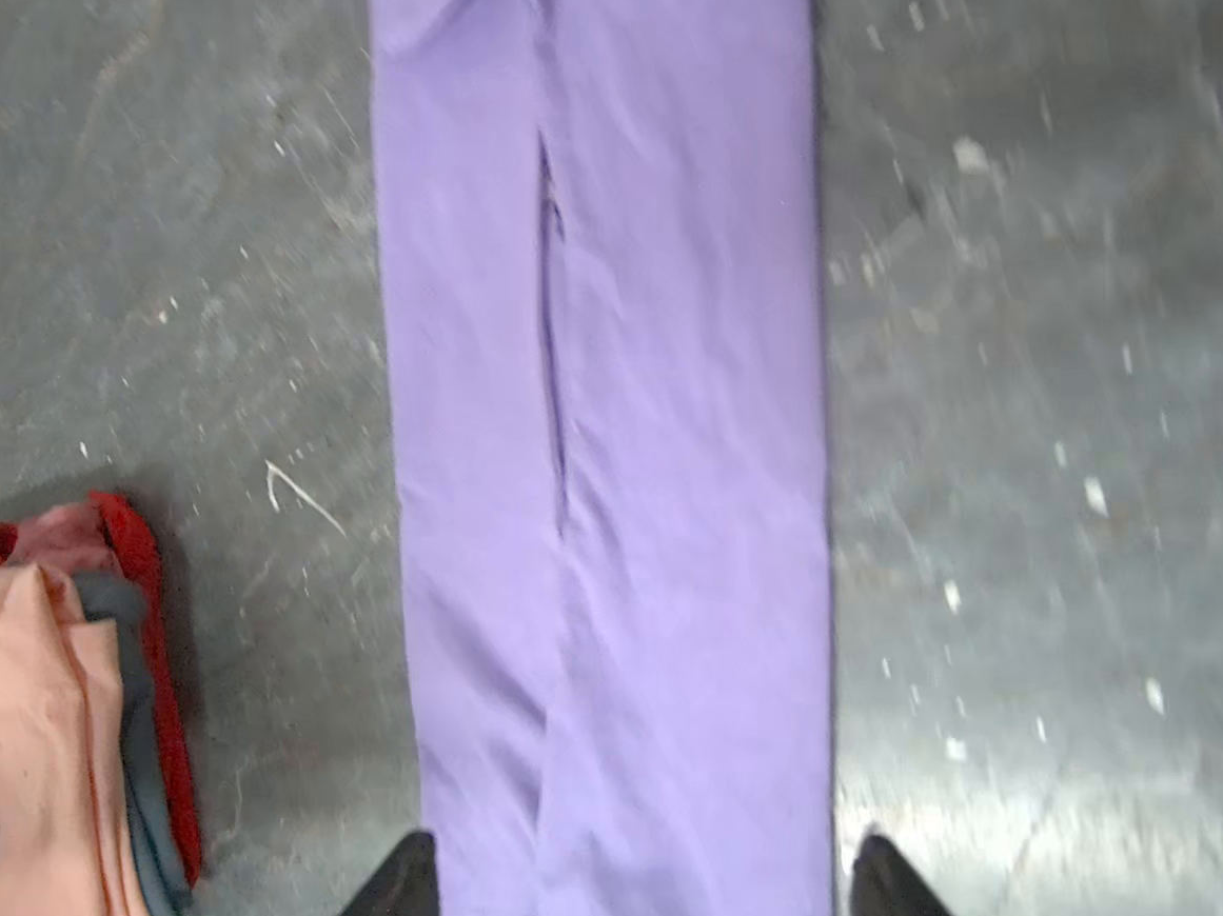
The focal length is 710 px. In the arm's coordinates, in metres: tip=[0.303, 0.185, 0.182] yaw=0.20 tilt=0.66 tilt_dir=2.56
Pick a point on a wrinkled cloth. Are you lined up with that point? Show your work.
Wrinkled cloth: pixel (111, 598)
Spot straight below the gripper: (877, 610)
Gap right in the picture ≈ -0.413 m
Gap up in the picture ≈ -0.028 m
Picture right, in the arm's axes = (cos(yaw), sin(yaw)) = (cos(0.20), sin(0.20)) = (0.980, 0.199)
Picture up, in the arm's axes = (-sin(yaw), cos(yaw)) = (-0.199, 0.980)
Move = gap right * picture right + gap up * picture up = -0.413 * (0.980, 0.199) + (-0.028) * (-0.199, 0.980) = (-0.399, -0.110) m
New position = tip + move = (0.303, 0.185) + (-0.399, -0.110) = (-0.096, 0.075) m
Distance to move = sqrt((-0.399)^2 + (-0.110)^2) = 0.414 m
Lined up (within 0.02 m)? 0.414 >= 0.02, so no
